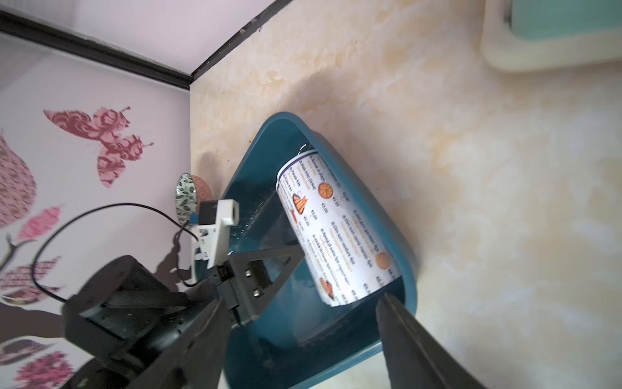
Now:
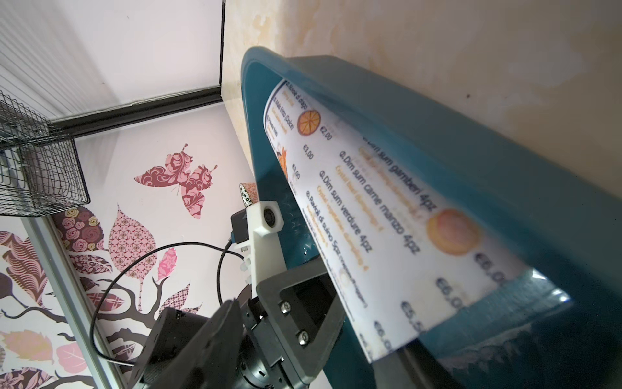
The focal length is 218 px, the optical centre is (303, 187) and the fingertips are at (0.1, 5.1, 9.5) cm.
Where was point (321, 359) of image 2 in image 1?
[266, 306]
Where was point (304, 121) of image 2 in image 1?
[322, 188]
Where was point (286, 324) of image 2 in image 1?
[247, 283]
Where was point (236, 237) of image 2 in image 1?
[200, 219]
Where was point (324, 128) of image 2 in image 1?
[335, 198]
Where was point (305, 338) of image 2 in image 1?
[258, 292]
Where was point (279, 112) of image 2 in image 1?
[304, 173]
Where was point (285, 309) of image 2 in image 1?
[248, 274]
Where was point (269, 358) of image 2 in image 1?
[229, 303]
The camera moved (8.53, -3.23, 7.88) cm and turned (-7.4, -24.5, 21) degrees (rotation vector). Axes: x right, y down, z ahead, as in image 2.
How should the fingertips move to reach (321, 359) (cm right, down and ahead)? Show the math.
Same point in image 1: (266, 306)
Lens distortion: small
With the camera's turn undone = (266, 306) rotated by (7.4, 24.5, -21) degrees = (399, 266)
Shift in y = 266 - 359 = -93 px
Pixels from centre = 266 - 187 = 79 px
Depth = (focal length × move down - pixels from centre × move ahead) / shift = (218 × (-3.23) - 79 × 7.88) / (-93) = (-704.14 - 622.52) / (-93) = -1326.66 / (-93) = 14.3 cm
Right of the camera ≈ 1.2 cm
Down from the camera ≈ 10.6 cm
From the fingertips = (right, down, depth) - fingertips = (1.2, 10.6, 14.3) - (0.1, 5.1, 9.5) = (1.1, 5.5, 4.8) cm
Between the fingers? no
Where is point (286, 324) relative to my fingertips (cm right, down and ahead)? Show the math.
Same point in image 1: (247, 283)
Lens distortion: small
With the camera's turn undone = (247, 283) rotated by (7.4, 24.5, -21) degrees = (372, 249)
Shift in x = 372 - 286 = 86 px
Pixels from centre = 372 - 303 = 69 px
Depth = (focal length × move right - pixels from centre × move ahead) / shift = (218 × 8.53 - 69 × 7.88) / 86 = (1859.54 - 543.72) / 86 = 1315.82 / 86 = 15.3 cm
Right of the camera ≈ -1.2 cm
Down from the camera ≈ 9.0 cm
From the fingertips = (right, down, depth) - fingertips = (-1.2, 9.0, 15.3) - (0.1, 5.1, 9.5) = (-1.3, 3.9, 5.8) cm
Between the fingers? no
